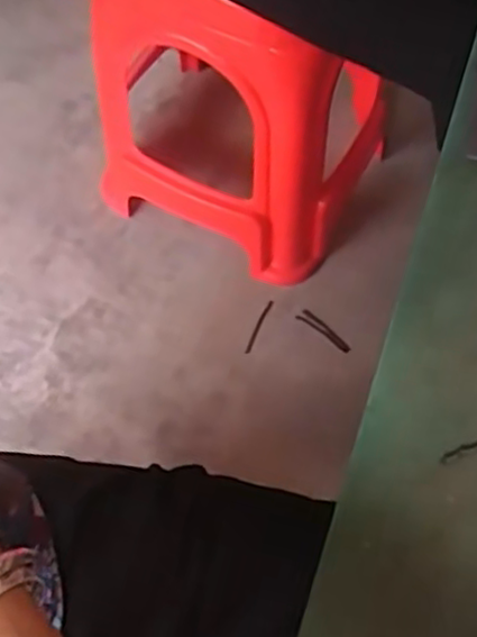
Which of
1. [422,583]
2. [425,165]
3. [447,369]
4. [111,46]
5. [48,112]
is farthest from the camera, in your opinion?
[48,112]

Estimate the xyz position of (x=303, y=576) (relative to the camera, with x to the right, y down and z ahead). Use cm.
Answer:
(4.6, 18.3, 51.2)

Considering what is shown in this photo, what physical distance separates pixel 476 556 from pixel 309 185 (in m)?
0.70

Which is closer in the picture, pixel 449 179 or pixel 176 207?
pixel 449 179

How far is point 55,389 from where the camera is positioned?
3.649 ft

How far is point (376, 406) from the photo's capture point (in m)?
0.46

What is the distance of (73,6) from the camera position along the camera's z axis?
57.57 inches

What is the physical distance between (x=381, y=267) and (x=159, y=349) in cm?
37.0

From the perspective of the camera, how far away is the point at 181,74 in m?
1.32

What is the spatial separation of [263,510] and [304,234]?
63.3 centimetres

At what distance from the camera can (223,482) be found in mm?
555

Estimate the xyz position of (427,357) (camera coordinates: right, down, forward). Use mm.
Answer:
(126, 26, 476)

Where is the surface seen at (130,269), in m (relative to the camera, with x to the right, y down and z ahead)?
(-0.167, -0.077, 1.179)

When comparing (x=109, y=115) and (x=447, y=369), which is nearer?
(x=447, y=369)

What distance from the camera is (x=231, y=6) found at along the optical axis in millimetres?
796

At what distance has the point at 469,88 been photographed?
0.58m

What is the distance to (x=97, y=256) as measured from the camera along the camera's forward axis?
1.19 meters

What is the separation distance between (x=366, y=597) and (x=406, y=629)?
0.093 ft

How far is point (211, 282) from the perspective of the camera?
46.28 inches

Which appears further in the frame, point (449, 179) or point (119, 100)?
point (119, 100)

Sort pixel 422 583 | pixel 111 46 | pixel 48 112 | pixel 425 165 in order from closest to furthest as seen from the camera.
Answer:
pixel 422 583, pixel 111 46, pixel 425 165, pixel 48 112

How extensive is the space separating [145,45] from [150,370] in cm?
45.5

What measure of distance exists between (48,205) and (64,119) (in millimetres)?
197
